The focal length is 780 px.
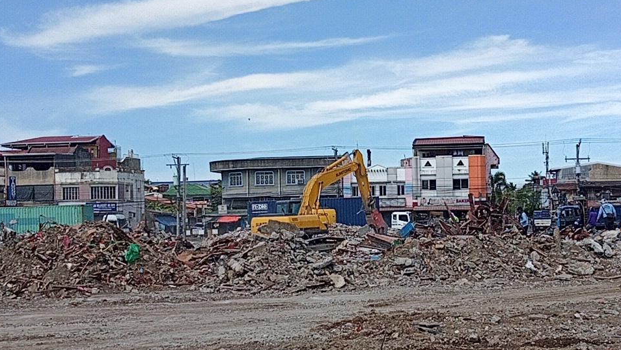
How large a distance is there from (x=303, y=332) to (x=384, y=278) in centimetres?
924

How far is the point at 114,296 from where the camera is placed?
20861mm

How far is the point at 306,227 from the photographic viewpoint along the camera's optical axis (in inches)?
1172

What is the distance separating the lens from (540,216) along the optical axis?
142ft

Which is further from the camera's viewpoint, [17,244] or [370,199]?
[370,199]

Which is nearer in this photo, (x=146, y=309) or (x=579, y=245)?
(x=146, y=309)

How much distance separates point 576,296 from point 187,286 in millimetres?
10573

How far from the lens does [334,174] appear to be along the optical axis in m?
32.1

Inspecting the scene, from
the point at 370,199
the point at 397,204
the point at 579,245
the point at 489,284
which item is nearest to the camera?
the point at 489,284

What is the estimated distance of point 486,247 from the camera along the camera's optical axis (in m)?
24.9

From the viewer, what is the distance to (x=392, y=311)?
16.6 meters

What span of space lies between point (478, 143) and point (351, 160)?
4737cm

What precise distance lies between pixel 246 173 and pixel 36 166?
65.3ft

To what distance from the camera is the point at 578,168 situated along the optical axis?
6207cm

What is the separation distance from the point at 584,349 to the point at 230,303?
10035 mm

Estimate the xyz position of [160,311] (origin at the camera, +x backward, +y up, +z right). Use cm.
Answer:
(-1761, -309, -338)

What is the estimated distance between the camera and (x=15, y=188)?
2643 inches

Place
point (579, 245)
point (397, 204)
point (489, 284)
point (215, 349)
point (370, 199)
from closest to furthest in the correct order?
point (215, 349) → point (489, 284) → point (579, 245) → point (370, 199) → point (397, 204)

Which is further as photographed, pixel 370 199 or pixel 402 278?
pixel 370 199

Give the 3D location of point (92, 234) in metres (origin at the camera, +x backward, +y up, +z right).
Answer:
(-23.80, -1.81, -6.59)

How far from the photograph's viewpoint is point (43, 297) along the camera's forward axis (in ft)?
68.2

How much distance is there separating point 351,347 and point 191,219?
64.7 meters

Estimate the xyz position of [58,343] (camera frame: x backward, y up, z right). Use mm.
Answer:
(-13176, -2833, -4228)
